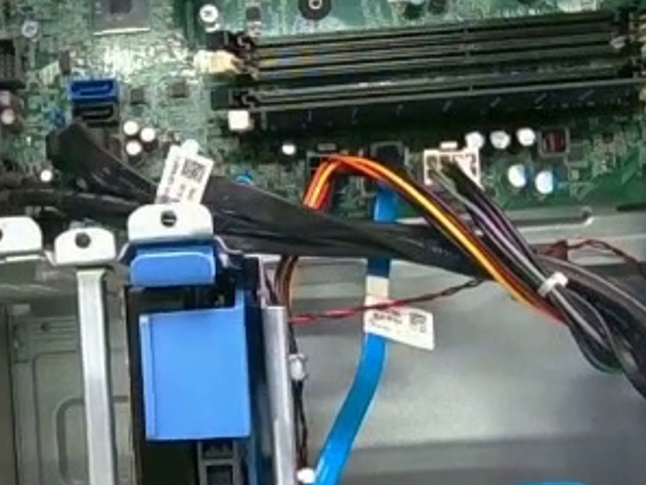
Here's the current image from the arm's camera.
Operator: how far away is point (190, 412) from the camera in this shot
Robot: ~17.1 cm
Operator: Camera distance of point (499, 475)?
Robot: ~33.2 cm
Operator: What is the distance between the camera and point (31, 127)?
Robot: ~31.4 cm
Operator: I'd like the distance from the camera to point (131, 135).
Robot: ~31.1 cm
